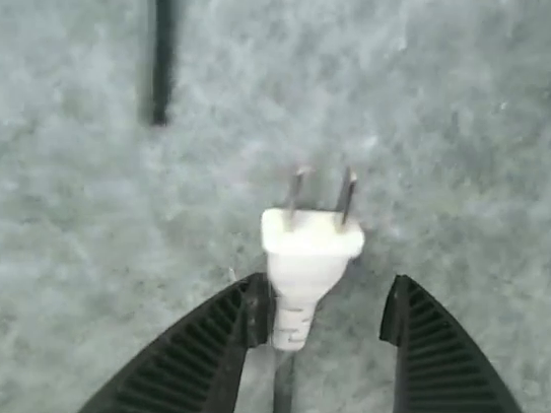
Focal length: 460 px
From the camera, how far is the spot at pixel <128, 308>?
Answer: 12.5 centimetres
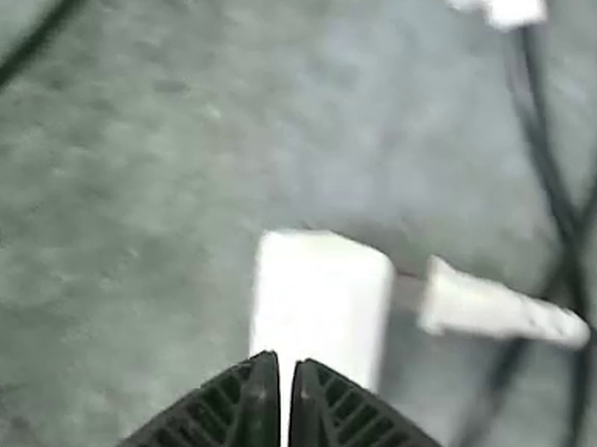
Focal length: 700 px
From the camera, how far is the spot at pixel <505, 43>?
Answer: 20.4 centimetres
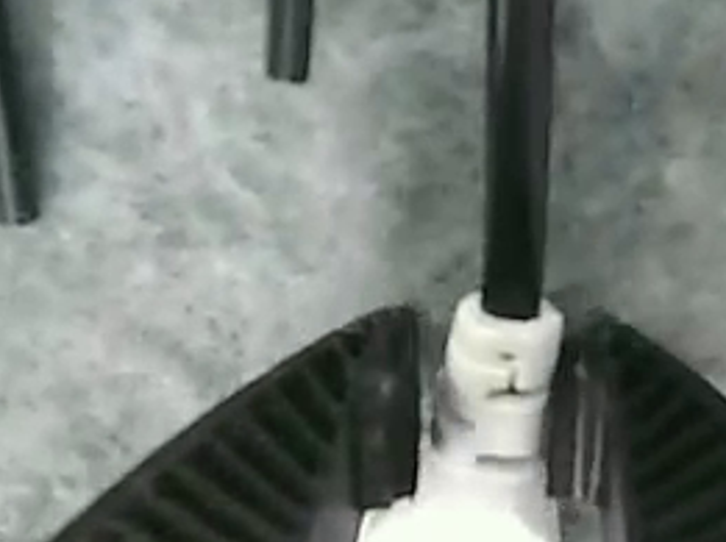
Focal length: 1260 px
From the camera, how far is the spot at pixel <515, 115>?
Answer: 10.9 centimetres
